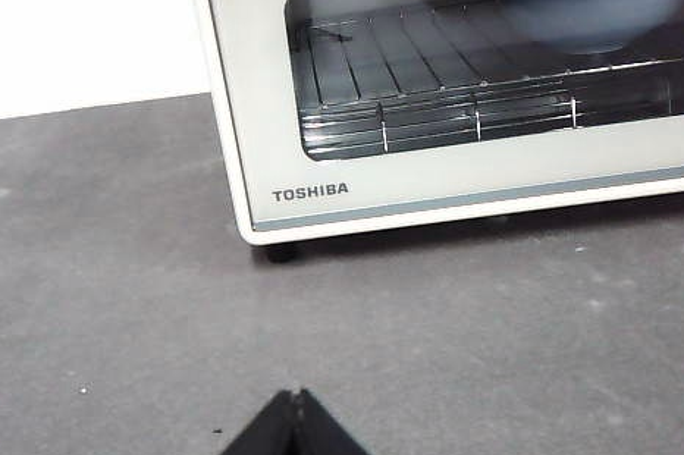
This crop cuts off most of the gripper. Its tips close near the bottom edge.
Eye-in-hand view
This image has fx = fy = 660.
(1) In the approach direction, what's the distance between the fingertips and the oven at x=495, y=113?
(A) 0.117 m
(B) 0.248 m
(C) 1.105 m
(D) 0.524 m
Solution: B
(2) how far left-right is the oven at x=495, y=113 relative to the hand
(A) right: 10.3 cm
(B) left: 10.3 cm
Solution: A
